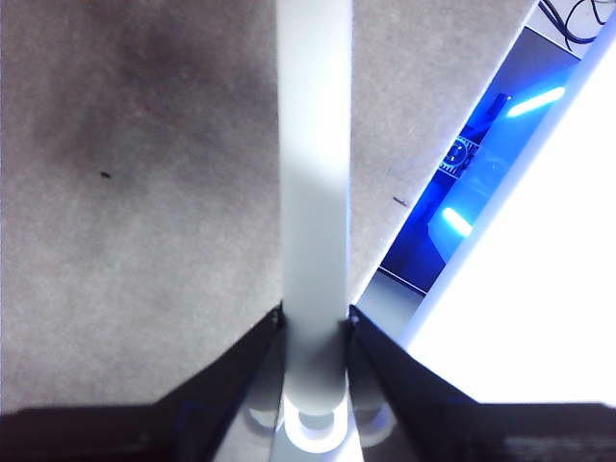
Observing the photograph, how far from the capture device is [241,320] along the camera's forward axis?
24.9 centimetres

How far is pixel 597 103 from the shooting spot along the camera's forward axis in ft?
0.73

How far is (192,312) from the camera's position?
249 mm

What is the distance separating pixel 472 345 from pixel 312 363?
6.46 inches

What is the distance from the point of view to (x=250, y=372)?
0.09 metres

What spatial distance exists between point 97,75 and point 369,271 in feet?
0.57

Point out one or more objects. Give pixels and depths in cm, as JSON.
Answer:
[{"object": "handle", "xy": [313, 173], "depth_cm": 10.6}]

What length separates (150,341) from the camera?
0.832ft

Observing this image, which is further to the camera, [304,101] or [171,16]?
[171,16]

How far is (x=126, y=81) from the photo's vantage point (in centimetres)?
22.4

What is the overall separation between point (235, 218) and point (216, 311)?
0.180 ft

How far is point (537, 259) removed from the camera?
240 millimetres

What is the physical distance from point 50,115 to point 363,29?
6.57 inches

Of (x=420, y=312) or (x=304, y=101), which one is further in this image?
(x=420, y=312)

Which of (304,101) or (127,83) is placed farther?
(127,83)

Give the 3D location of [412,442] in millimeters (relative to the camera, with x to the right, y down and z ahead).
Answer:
(16, 34, 72)

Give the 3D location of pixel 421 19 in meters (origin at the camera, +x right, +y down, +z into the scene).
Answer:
(0.051, -0.103, 0.214)

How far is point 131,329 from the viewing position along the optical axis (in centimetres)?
25.3
